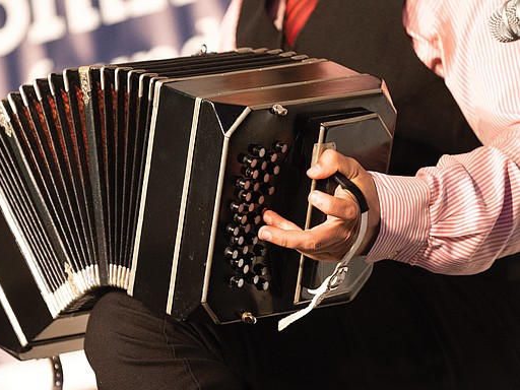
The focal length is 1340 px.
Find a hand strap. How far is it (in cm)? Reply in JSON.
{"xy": [342, 263], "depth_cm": 136.2}
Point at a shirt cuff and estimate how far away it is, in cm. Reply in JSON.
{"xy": [400, 217], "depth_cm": 135.5}
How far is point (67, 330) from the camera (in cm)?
163.0
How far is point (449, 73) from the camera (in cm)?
146.3
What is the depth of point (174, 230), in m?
1.379
